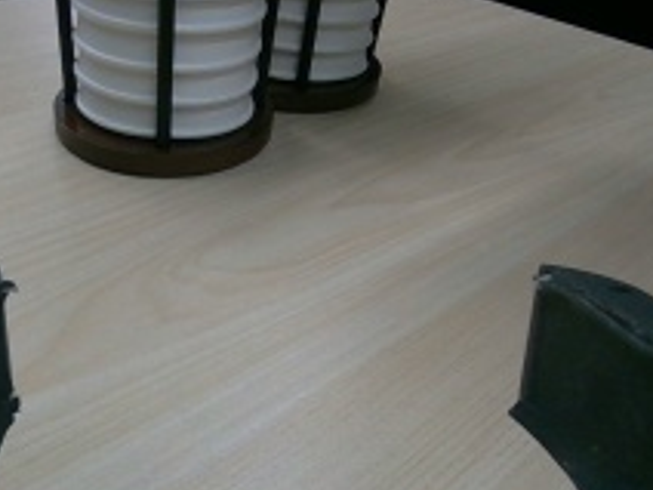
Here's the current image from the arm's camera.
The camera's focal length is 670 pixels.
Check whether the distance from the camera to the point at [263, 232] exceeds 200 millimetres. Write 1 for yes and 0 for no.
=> 1
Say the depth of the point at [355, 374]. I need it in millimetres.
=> 210 millimetres
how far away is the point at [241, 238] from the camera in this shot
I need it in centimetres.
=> 25.8 centimetres
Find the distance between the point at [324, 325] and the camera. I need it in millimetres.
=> 226 millimetres
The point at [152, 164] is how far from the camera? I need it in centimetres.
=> 27.6 centimetres
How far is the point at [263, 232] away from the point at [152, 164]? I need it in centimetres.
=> 5.8 centimetres
